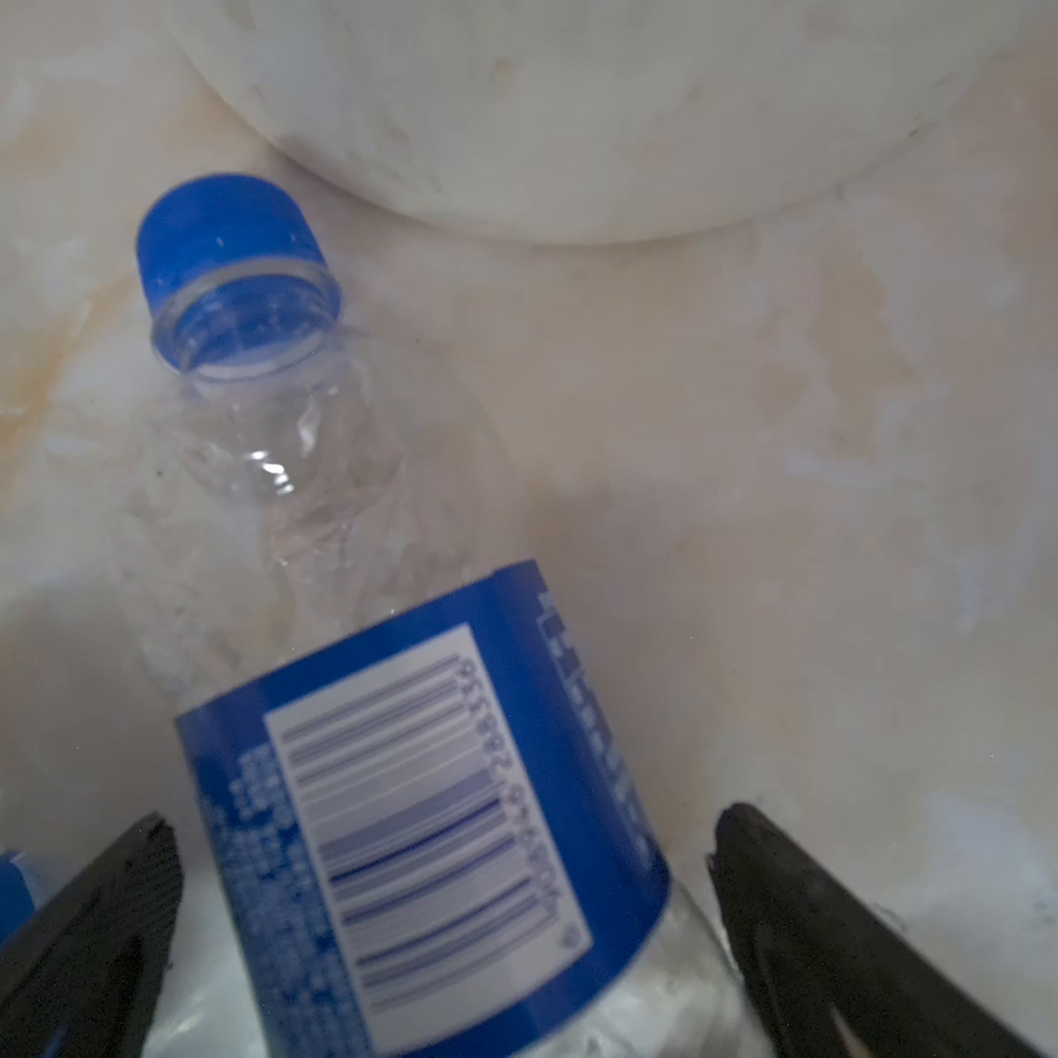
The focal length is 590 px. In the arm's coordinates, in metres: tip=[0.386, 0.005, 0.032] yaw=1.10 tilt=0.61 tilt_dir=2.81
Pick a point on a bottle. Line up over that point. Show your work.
Bottle: at (459, 905)
Where the gripper would land: (450, 846)
Gap right in the picture ≈ 0.004 m
Gap up in the picture ≈ 0.008 m (measured parallel to the ground, though from here the point appears below the landing spot)
Picture right, in the arm's axes = (cos(yaw), sin(yaw)) = (cos(1.10), sin(1.10)) = (0.454, 0.891)
Picture up, in the arm's axes = (-sin(yaw), cos(yaw)) = (-0.891, 0.454)
Move = gap right × picture right + gap up × picture up = 0.004 × (0.454, 0.891) + 0.008 × (-0.891, 0.454) = (-0.005, 0.007) m
New position = tip + move = (0.386, 0.005) + (-0.005, 0.007) = (0.381, 0.012) m
Length of the move = √((-0.005)² + 0.007²) = 0.009 m
Lined up to begin with (within 0.02 m)? 0.009 < 0.02, so yes
